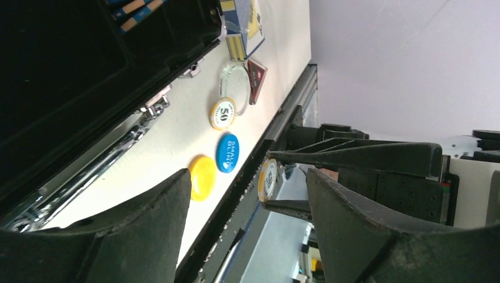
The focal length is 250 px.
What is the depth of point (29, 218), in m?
0.11
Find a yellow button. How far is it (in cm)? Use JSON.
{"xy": [202, 166], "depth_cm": 27.4}
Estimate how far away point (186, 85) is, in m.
0.24
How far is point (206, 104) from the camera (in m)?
0.27
